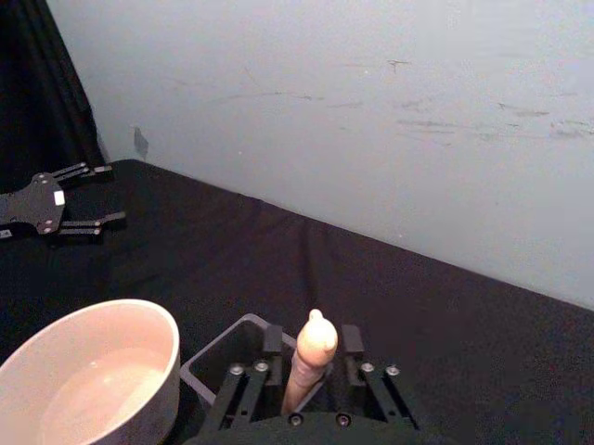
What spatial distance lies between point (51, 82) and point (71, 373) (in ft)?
2.570

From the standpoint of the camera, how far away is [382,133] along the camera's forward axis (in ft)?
1.358

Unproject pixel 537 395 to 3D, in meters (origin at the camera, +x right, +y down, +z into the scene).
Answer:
(0.189, 0.135, 0.282)

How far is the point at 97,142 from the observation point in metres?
0.956

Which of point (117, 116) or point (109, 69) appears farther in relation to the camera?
point (117, 116)

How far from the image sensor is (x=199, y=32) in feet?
1.742

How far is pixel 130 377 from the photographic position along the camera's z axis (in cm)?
31.3

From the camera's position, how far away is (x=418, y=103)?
0.373 metres

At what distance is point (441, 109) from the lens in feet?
1.183

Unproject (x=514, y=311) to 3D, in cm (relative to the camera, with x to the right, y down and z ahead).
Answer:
(21.3, 8.7, 35.2)

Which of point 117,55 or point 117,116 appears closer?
point 117,55

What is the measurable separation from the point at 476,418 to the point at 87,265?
47.8cm

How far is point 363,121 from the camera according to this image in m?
0.423

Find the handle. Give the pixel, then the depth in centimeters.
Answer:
(315, 348), 15.9 centimeters

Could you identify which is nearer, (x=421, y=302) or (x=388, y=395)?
(x=388, y=395)

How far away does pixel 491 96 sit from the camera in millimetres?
326

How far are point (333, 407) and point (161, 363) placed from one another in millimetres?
148

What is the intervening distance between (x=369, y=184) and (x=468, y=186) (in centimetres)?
11.8
